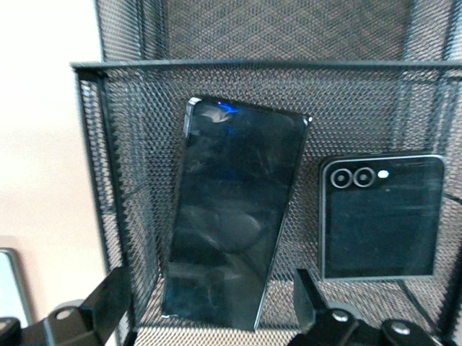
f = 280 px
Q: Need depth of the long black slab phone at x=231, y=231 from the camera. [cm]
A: approx. 18.2 cm
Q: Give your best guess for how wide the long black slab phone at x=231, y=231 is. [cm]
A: approx. 6.8 cm
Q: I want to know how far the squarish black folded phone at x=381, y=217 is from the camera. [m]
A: approx. 0.171 m
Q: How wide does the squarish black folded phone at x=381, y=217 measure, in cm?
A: approx. 7.2 cm
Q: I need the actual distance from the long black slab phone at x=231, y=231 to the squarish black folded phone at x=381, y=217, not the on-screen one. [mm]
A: approx. 94 mm
